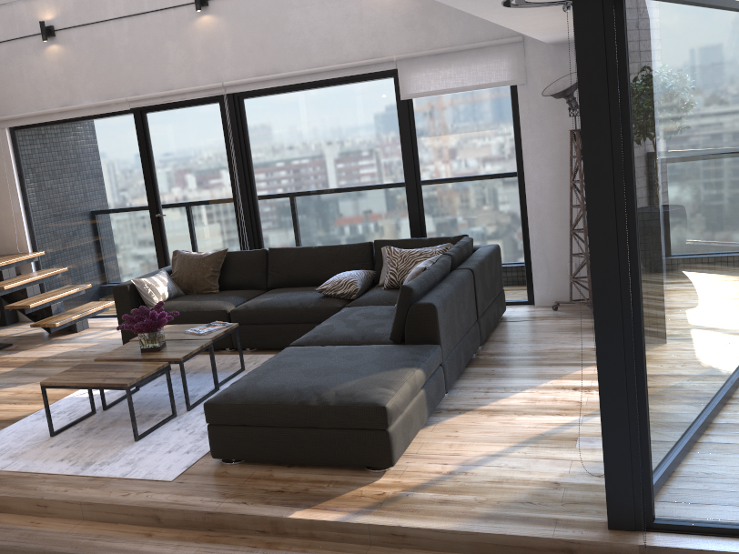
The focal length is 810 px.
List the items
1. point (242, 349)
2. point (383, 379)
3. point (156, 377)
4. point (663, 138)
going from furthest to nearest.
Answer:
point (242, 349) → point (156, 377) → point (383, 379) → point (663, 138)

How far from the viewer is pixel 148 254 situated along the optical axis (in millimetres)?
7935

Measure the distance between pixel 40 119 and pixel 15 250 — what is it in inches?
57.3

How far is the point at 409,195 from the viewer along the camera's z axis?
6.89m

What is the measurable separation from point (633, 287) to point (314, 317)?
11.1ft

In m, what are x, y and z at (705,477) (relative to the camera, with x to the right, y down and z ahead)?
(1.23, 0.73, 2.99)

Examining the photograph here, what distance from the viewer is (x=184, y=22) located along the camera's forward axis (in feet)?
23.6

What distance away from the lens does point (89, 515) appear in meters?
3.89

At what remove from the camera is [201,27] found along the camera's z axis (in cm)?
715

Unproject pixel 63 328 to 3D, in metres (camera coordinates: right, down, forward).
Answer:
(-3.01, 0.51, 7.83)

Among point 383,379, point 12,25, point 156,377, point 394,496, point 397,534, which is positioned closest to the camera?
point 397,534

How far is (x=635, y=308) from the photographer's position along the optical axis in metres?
2.93

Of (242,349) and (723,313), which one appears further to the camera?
(242,349)

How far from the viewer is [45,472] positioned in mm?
4288

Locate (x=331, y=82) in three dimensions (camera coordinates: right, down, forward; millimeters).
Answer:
(-325, -1671, 6906)

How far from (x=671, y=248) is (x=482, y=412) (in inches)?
73.3

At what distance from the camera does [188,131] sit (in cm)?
751

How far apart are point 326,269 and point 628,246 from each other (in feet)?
13.0

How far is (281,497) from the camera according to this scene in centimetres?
370

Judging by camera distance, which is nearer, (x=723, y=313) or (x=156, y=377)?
(x=723, y=313)

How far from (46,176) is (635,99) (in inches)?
269

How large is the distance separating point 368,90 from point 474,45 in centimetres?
100

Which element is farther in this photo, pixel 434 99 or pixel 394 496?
pixel 434 99
